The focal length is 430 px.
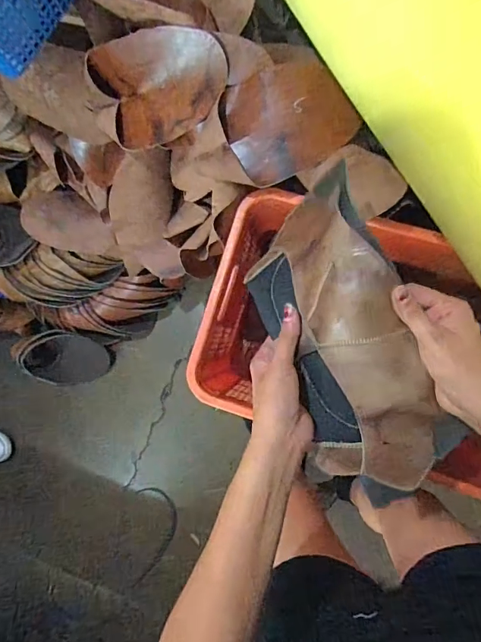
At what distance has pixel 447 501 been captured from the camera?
0.66m

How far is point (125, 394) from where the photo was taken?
130.9cm

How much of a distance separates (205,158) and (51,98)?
37.1 cm

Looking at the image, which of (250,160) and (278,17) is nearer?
(250,160)

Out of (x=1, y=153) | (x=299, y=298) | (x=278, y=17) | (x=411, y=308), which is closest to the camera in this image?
(x=411, y=308)

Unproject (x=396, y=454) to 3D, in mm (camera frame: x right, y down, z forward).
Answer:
(150, 129, 413)

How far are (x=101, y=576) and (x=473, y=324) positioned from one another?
1282 mm

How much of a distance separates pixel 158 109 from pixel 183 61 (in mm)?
83

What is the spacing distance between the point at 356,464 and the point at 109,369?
1.02 m

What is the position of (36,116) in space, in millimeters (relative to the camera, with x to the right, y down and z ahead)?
(-400, -400, 840)

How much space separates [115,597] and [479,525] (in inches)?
40.89

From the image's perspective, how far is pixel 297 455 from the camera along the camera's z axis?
390mm

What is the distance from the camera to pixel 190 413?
1.31 metres

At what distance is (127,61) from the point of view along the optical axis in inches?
26.00

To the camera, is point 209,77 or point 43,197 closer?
point 209,77

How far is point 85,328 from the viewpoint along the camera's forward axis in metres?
1.22

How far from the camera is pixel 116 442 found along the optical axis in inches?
51.54

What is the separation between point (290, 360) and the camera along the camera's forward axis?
0.40 metres

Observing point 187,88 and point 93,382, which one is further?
point 93,382

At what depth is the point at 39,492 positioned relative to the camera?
131.4cm

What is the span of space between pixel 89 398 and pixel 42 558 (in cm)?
47.4

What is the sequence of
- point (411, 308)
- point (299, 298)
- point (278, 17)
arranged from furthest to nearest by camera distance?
1. point (278, 17)
2. point (299, 298)
3. point (411, 308)

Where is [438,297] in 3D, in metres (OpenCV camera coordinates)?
(0.175, -0.021, 0.381)
